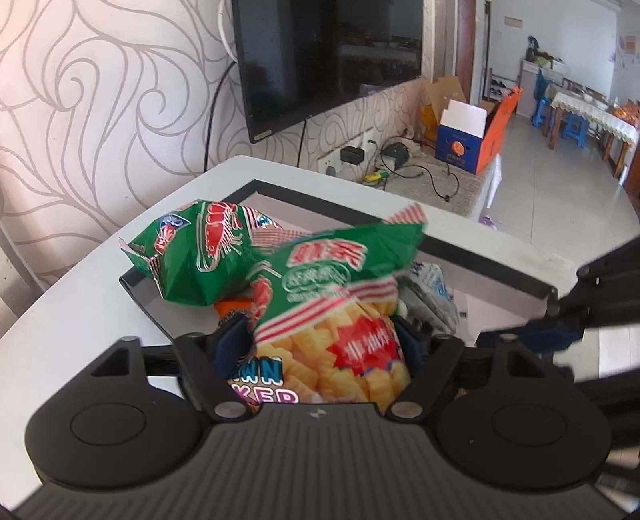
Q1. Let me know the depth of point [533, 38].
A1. The depth is 282.2 centimeters.

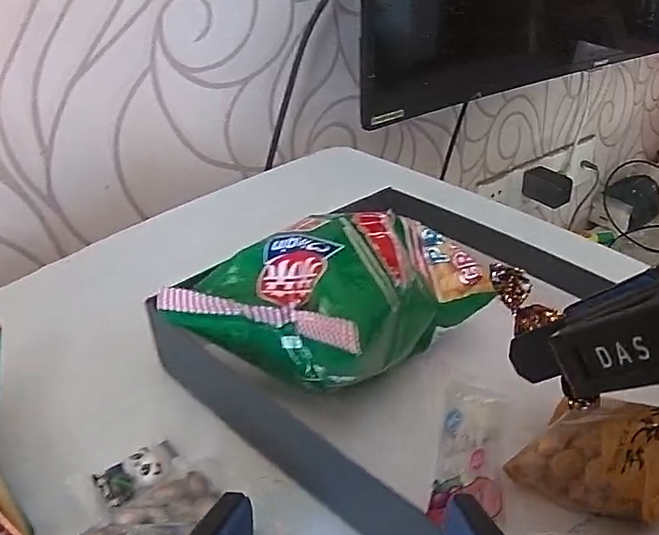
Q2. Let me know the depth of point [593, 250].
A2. The depth is 42.9 centimeters.

